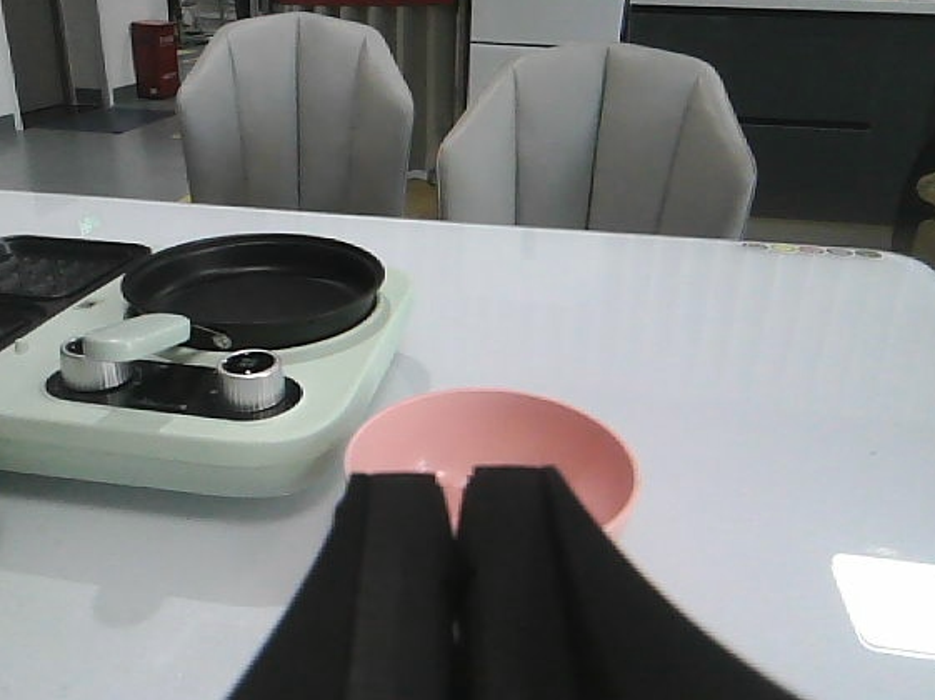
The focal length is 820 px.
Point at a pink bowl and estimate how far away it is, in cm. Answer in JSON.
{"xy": [442, 434], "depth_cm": 42.3}
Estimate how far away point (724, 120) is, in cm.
120.6
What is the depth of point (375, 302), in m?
0.527
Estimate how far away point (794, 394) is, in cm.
56.3
